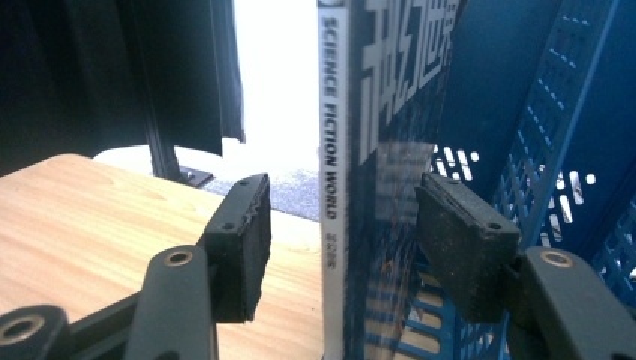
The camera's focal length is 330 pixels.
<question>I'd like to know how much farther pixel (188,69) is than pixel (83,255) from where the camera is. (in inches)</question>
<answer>approx. 38.7 inches</answer>
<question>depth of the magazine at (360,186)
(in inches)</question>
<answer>approx. 3.4 inches</answer>
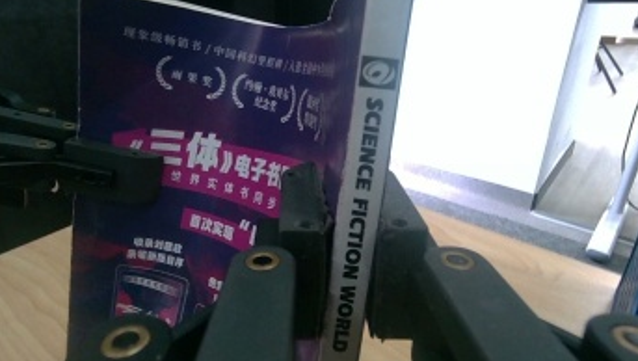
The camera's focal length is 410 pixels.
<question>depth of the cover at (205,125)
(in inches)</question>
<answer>approx. 6.7 inches</answer>
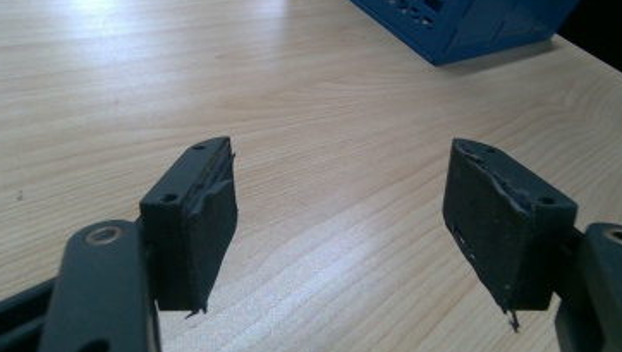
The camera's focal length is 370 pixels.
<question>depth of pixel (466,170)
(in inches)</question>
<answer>approx. 3.7 inches</answer>
